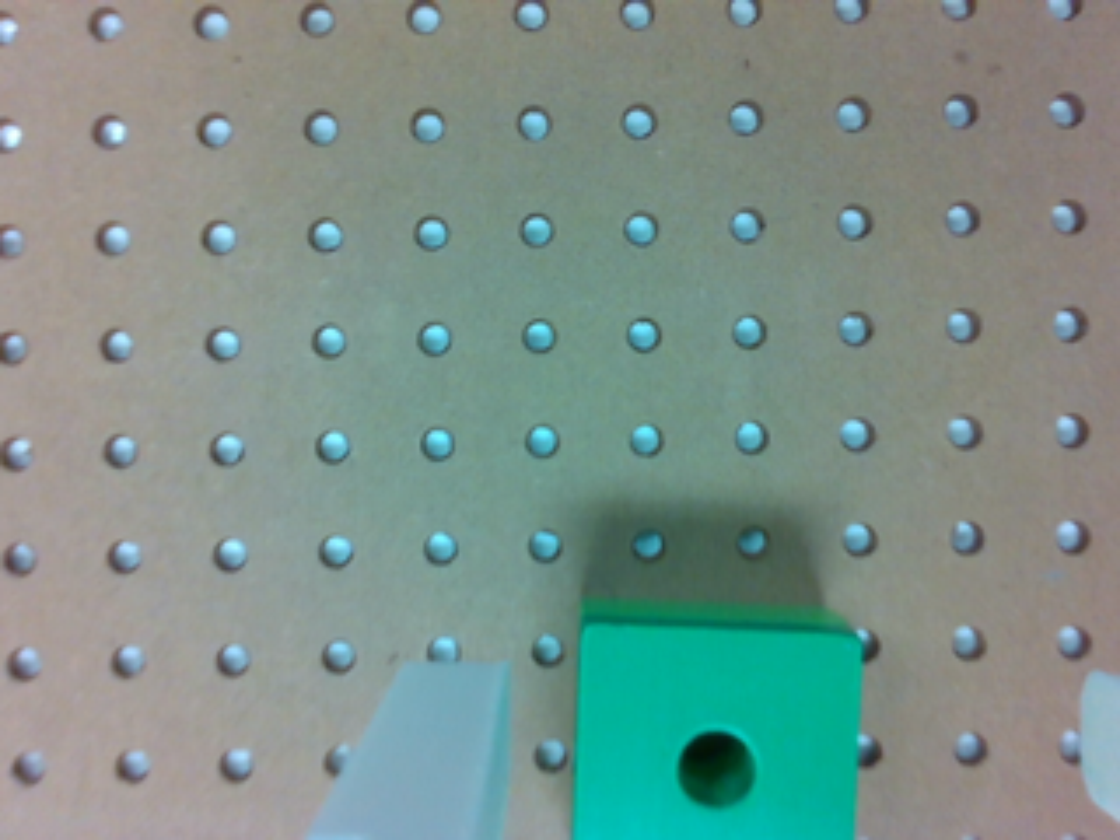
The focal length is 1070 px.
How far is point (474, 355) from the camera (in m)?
0.26
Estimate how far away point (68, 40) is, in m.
0.26
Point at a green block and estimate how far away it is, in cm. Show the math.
Location: (719, 719)
Endpoints: (580, 719), (859, 729)
Size in pixels = √((859 - 580)² + (729 - 719)²) = 279 px
Physical size ≈ 5.9 cm
Distance = focal length × physical size / size in pixels = 1070 × 5.9 / 279 = 22.6 cm
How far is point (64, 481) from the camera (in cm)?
25.9
